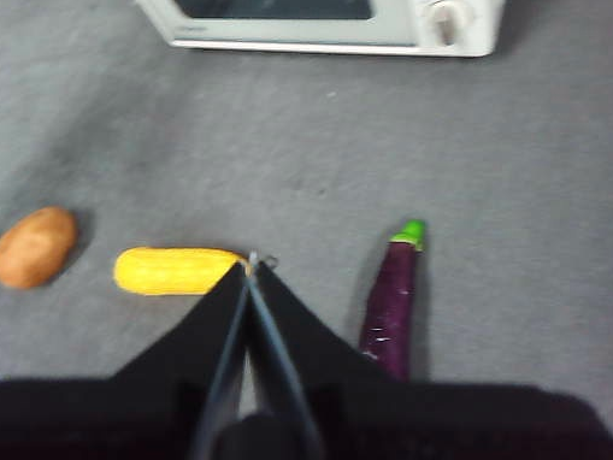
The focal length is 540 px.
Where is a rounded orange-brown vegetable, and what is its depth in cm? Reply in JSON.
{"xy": [29, 254], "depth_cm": 54.1}
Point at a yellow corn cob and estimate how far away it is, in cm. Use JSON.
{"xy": [143, 270], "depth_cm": 49.2}
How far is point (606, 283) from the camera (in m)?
0.39
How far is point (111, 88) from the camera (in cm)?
69.9
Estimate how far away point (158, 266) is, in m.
0.49
